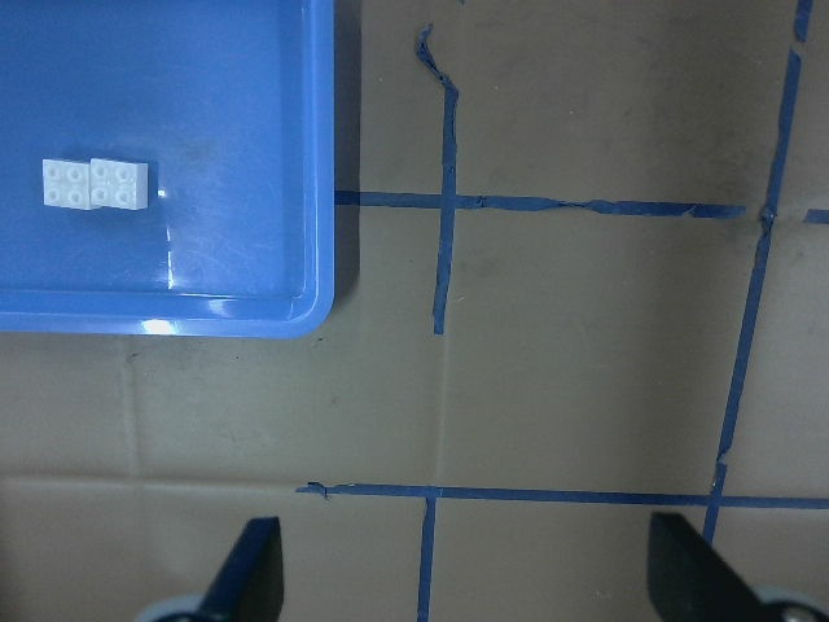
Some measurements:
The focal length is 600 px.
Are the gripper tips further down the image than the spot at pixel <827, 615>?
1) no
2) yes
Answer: 1) no
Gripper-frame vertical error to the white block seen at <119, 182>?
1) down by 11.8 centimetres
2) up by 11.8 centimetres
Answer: 2) up by 11.8 centimetres
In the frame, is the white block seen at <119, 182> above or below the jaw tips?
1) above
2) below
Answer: 1) above
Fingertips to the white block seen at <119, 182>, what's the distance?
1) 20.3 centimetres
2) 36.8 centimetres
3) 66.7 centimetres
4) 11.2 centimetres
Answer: 2) 36.8 centimetres
